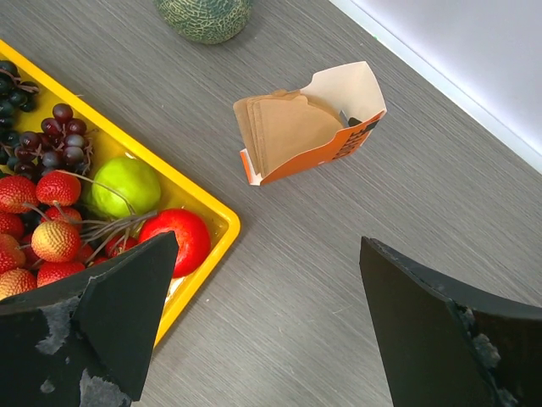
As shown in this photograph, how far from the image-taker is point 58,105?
37.0cm

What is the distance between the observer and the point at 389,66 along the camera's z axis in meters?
0.454

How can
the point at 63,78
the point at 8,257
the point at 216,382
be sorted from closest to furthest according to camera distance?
the point at 8,257
the point at 216,382
the point at 63,78

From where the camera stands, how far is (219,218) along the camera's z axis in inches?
15.41

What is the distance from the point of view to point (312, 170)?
43.0 cm

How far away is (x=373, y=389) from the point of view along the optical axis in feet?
1.324

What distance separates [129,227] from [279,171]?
17.3cm

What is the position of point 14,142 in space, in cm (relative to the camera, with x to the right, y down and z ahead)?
(-30.7, -7.3, 39.2)

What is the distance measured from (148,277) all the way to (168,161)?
323mm

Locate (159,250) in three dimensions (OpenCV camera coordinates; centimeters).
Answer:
(-4.5, 1.9, 13.1)

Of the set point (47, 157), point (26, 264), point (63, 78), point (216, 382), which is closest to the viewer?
point (26, 264)

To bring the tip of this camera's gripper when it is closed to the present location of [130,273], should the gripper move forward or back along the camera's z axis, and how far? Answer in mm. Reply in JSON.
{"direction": "back", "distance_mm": 45}

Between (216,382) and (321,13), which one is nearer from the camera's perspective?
(216,382)

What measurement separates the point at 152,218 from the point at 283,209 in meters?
0.158

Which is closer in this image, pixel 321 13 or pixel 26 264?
pixel 26 264

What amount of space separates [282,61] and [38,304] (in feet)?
1.427

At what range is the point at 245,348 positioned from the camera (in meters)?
0.399

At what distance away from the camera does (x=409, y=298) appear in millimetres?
97

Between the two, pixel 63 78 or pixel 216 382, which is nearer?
pixel 216 382

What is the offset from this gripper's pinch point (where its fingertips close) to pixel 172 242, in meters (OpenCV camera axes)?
(-0.043, 0.000, 0.001)

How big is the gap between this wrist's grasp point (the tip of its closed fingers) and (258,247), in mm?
267

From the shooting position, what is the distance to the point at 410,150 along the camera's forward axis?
44.2cm

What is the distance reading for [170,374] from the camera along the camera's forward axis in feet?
1.278

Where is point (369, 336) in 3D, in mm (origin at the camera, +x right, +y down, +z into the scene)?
(121, 165, 411)

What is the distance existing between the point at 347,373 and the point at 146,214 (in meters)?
0.303

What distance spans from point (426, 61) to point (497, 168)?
0.581 feet

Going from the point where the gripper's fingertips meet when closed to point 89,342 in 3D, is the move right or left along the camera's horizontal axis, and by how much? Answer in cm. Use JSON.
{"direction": "left", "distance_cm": 4.2}
